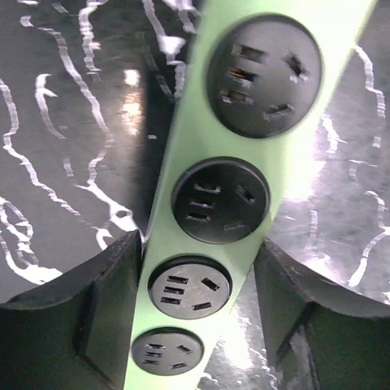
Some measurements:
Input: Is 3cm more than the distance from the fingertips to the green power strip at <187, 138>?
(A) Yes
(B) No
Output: B
